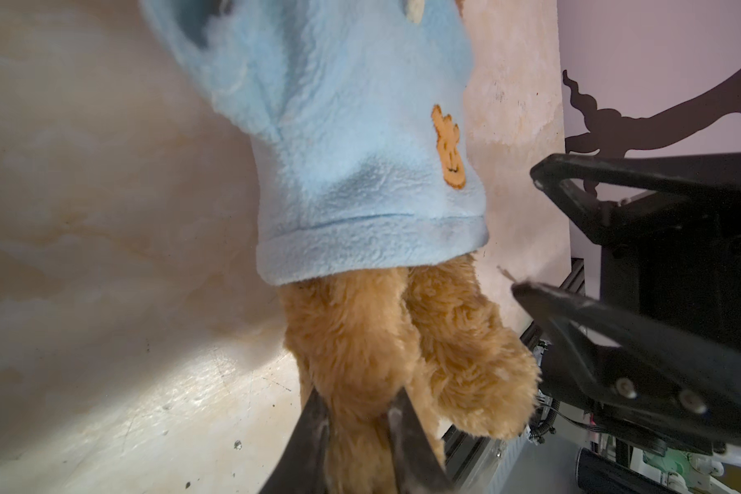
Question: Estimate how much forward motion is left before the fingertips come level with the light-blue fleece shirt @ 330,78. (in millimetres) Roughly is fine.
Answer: 18

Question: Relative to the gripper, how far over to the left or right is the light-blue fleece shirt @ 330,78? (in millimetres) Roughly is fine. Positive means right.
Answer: -5

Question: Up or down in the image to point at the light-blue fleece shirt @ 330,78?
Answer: up

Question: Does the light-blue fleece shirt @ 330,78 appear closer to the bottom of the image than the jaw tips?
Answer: no

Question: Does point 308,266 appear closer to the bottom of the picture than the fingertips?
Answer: no

